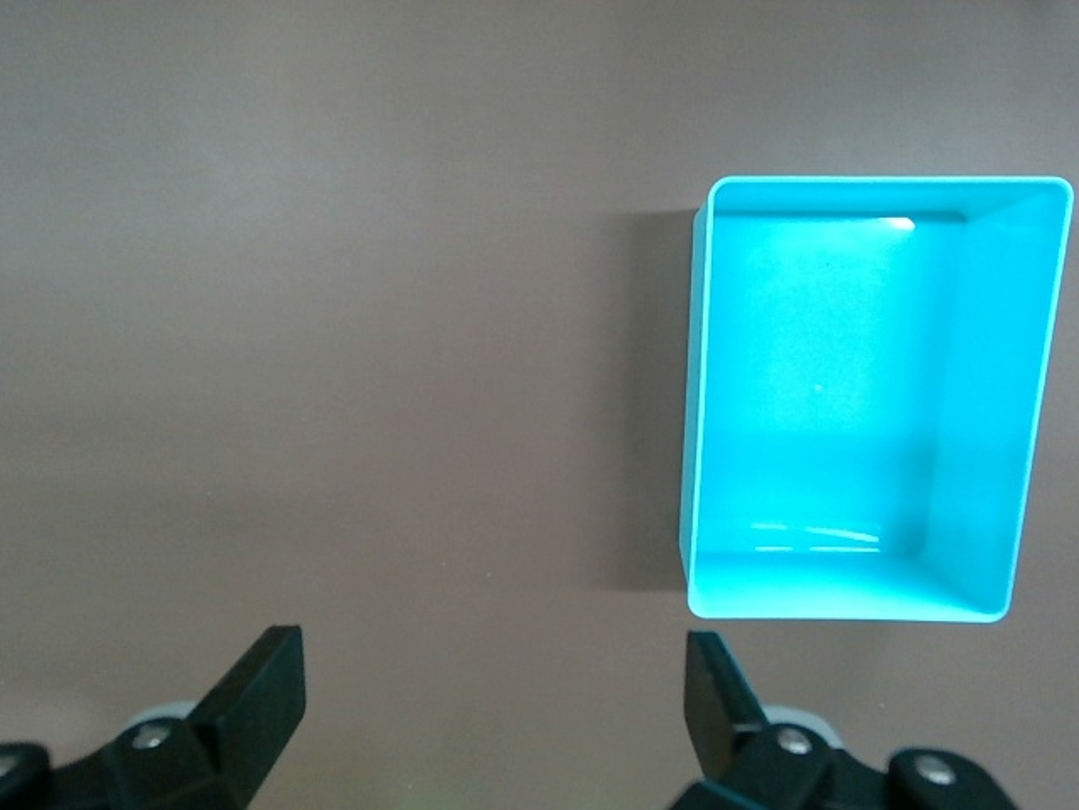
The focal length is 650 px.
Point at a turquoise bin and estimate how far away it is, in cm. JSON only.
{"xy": [870, 313], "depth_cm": 54.4}
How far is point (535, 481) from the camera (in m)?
0.582
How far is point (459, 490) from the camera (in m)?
0.586
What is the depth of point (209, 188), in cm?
54.4
